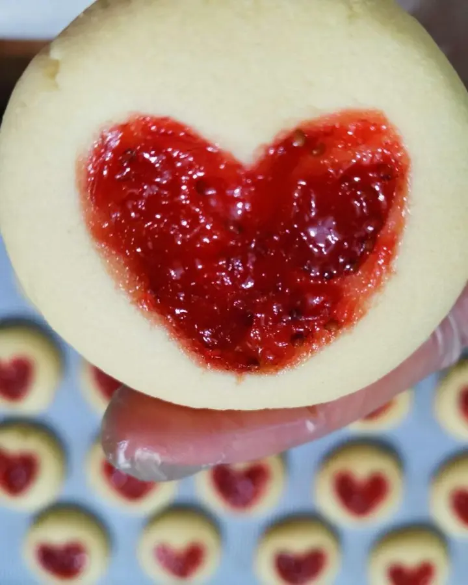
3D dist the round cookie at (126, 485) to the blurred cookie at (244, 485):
7.2 cm.
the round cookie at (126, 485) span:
5.4 cm.
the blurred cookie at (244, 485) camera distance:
54.9 cm.
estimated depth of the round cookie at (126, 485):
54.7 cm.
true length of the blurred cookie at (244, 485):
5.3 cm.
